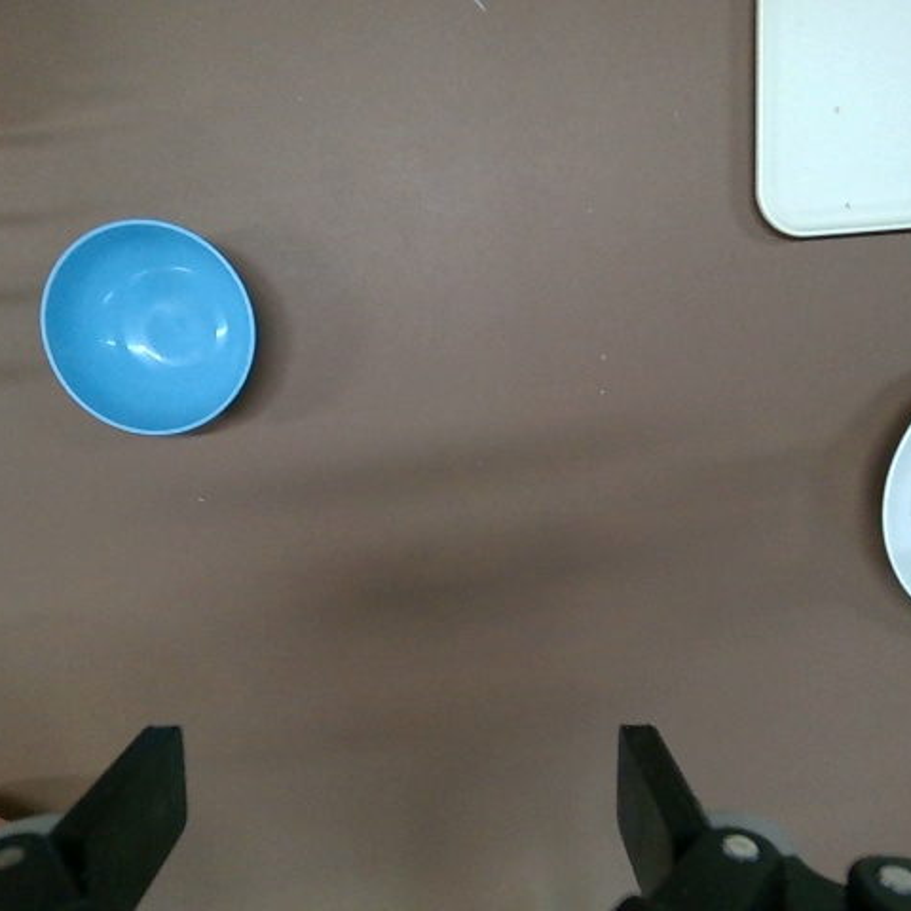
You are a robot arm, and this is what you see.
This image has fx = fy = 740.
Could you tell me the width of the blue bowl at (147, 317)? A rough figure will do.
13 cm
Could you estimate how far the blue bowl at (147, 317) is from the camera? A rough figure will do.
50 cm
